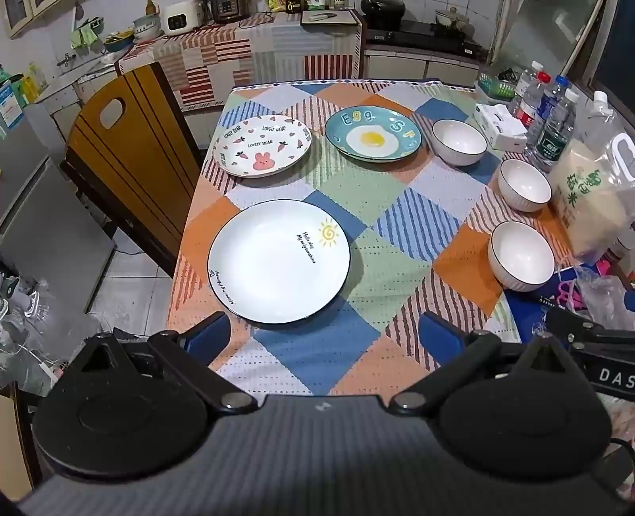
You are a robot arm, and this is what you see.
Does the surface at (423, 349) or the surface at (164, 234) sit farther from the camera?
The surface at (164, 234).

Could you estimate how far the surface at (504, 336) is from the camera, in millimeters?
About 358 mm.

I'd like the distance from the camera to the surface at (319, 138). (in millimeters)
About 605 mm.

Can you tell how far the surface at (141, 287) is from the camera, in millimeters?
About 1246 mm.

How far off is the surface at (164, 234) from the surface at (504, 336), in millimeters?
About 761 mm.

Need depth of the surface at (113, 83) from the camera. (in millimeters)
About 475 mm.

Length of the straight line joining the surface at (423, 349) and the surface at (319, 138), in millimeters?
About 463 mm.

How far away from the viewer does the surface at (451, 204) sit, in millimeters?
About 499 mm.

